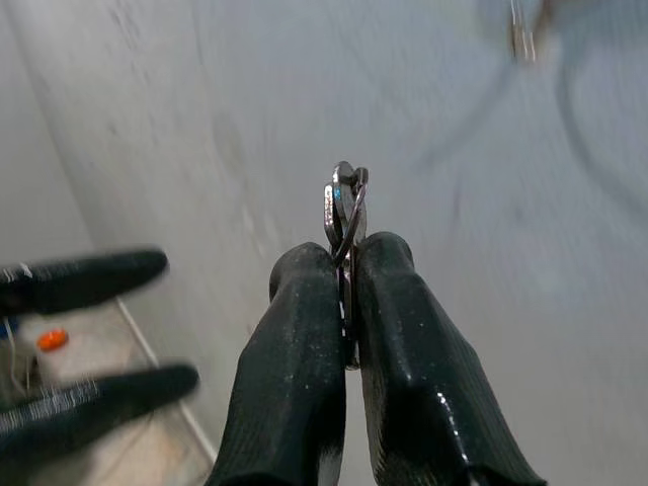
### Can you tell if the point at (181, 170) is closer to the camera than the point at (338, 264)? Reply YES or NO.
NO.

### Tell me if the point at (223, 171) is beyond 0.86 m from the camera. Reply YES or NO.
NO.

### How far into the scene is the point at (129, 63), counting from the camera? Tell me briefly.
Roughly 0.474 m from the viewpoint.

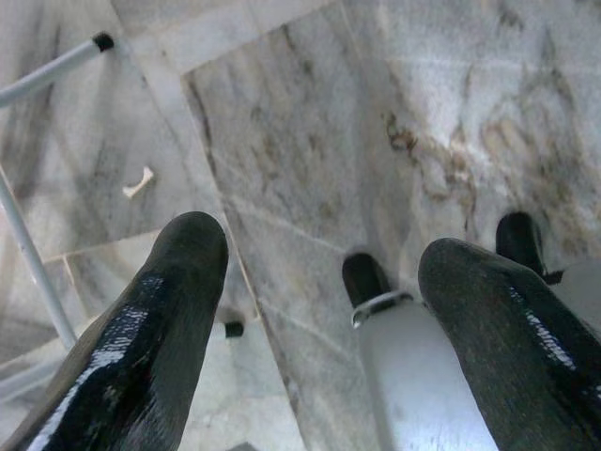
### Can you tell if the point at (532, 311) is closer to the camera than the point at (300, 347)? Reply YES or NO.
YES.

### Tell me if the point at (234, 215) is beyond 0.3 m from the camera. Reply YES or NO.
YES.

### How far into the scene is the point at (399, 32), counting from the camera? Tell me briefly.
Roughly 0.650 m from the viewpoint.

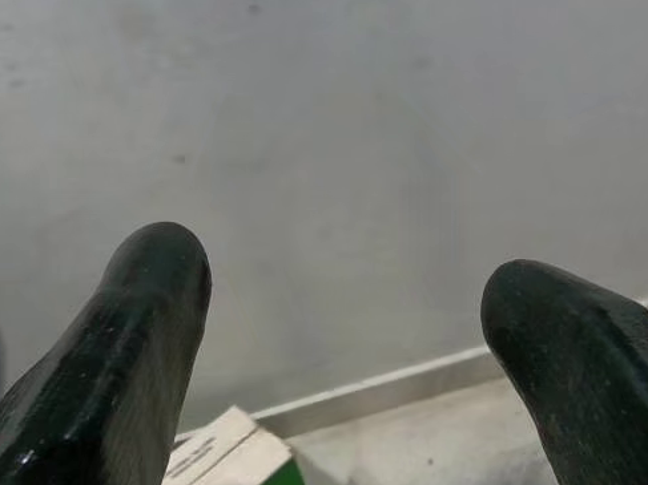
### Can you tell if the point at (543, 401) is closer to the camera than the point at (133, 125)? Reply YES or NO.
YES.

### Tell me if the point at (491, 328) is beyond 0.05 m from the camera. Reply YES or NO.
YES.

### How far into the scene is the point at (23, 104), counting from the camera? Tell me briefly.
Roughly 0.833 m from the viewpoint.

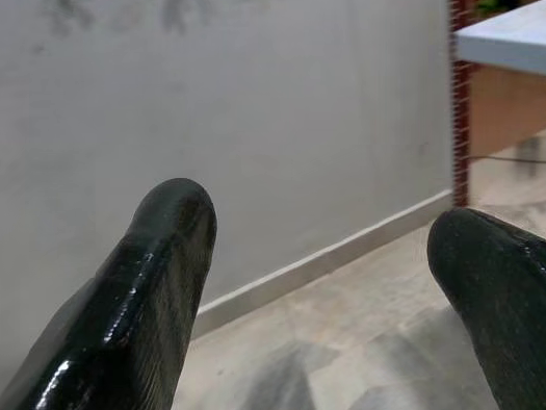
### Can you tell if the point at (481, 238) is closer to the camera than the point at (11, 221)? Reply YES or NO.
YES.

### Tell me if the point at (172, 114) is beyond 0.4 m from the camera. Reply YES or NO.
YES.

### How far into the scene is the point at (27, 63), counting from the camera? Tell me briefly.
Roughly 0.868 m from the viewpoint.

